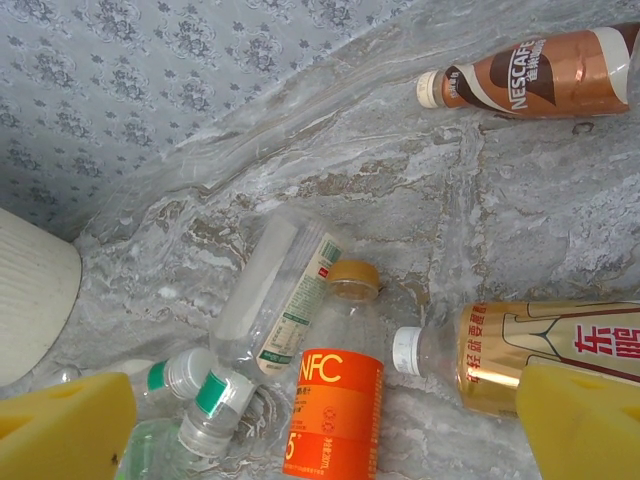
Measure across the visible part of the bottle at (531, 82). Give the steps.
Physical size ≈ 5.6 cm
Endpoints: (525, 41), (537, 116)
Size in pixels = √((537 − 525)² + (116 − 41)²) = 76 px
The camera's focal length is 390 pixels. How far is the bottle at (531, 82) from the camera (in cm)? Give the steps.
Distance from the camera = focal length × physical size / size in pixels = 390 × 5.6 / 76 = 28.7 cm
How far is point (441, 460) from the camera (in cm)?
24.8
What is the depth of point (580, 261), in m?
0.26
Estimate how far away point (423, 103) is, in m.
0.37
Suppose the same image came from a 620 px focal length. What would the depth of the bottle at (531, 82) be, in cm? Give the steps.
Distance from the camera = focal length × physical size / size in pixels = 620 × 5.6 / 76 = 45.7 cm
